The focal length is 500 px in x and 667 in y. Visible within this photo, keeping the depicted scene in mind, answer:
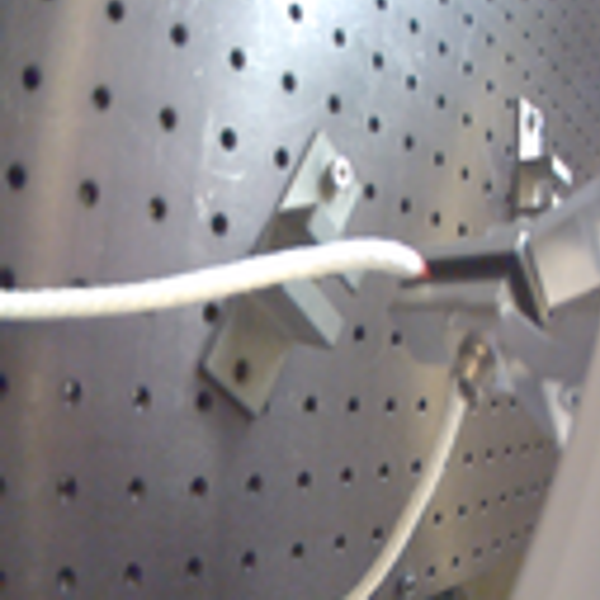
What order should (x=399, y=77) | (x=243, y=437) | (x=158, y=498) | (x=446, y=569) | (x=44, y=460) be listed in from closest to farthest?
(x=44, y=460) < (x=158, y=498) < (x=243, y=437) < (x=399, y=77) < (x=446, y=569)

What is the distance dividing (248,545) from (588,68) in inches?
16.63

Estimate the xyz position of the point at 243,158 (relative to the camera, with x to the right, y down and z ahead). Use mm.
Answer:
(-21, -40, 183)

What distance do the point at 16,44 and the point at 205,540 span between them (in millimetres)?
147

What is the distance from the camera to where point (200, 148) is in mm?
172

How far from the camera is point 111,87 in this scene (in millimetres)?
152

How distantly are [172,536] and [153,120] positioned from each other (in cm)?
11.2

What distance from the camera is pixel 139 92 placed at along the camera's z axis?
0.158 m

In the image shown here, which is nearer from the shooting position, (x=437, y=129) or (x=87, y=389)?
(x=87, y=389)

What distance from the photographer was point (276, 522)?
0.648ft

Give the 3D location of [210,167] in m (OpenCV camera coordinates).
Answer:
(-0.032, -0.036, 0.175)

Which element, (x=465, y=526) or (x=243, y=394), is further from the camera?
(x=465, y=526)

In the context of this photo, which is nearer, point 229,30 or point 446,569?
point 229,30

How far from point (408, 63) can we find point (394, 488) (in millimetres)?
162

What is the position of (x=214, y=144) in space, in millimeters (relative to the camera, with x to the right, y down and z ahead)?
(-31, -43, 176)

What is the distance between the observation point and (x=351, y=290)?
0.182 meters

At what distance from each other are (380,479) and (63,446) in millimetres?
148

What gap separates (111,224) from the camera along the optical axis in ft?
0.506

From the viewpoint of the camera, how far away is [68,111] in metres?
0.144

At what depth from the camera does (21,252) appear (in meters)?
0.137

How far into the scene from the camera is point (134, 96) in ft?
0.514

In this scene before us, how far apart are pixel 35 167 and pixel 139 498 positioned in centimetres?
9.1

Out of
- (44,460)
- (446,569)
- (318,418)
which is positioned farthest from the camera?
(446,569)
